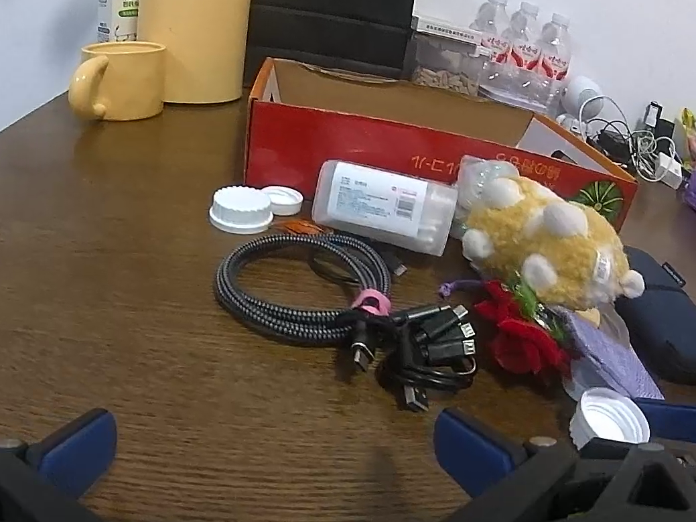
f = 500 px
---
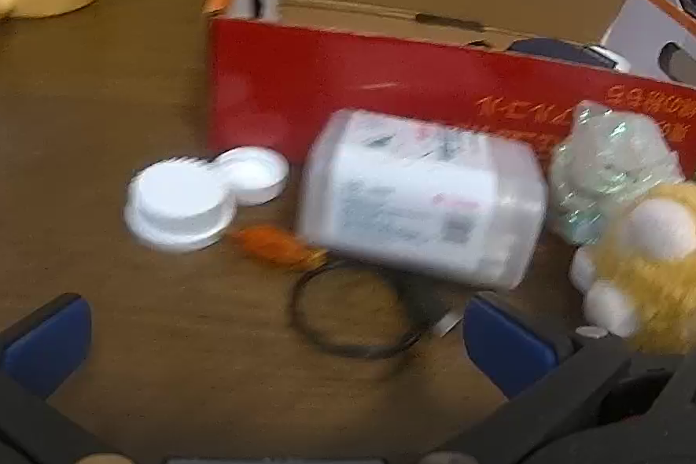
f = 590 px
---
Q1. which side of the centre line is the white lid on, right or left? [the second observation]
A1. Left.

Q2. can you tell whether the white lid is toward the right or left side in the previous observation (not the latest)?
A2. Right.

